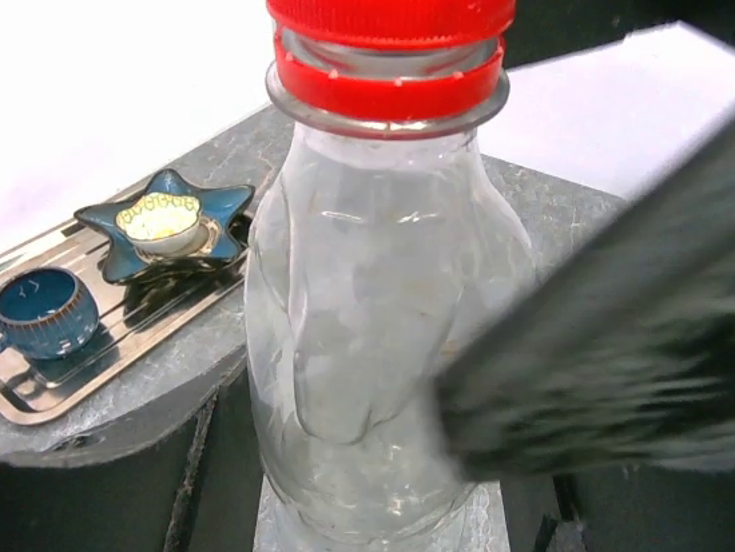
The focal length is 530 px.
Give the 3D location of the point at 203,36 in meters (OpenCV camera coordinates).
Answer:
(-0.255, -0.373, 0.823)

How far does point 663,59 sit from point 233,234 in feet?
2.008

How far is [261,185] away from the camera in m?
0.770

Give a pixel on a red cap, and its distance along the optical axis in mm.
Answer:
(389, 2), 52 mm

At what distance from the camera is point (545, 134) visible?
815 mm

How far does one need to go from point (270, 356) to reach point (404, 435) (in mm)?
28

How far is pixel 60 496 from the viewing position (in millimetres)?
76

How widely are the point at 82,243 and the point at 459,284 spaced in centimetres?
69.1

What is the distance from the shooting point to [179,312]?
583mm

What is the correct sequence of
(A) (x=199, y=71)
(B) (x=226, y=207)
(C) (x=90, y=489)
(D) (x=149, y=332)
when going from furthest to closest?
1. (A) (x=199, y=71)
2. (B) (x=226, y=207)
3. (D) (x=149, y=332)
4. (C) (x=90, y=489)

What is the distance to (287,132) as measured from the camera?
2.914 feet

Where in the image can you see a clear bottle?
(356,302)

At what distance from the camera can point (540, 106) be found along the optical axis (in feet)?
2.607

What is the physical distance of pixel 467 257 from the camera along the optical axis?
0.087 metres

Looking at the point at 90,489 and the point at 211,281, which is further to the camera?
the point at 211,281

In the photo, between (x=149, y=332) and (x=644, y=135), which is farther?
(x=644, y=135)

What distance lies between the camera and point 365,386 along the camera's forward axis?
0.087 meters

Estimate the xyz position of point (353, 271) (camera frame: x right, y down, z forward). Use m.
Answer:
(-0.002, -0.001, 0.083)

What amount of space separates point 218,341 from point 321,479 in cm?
48.5
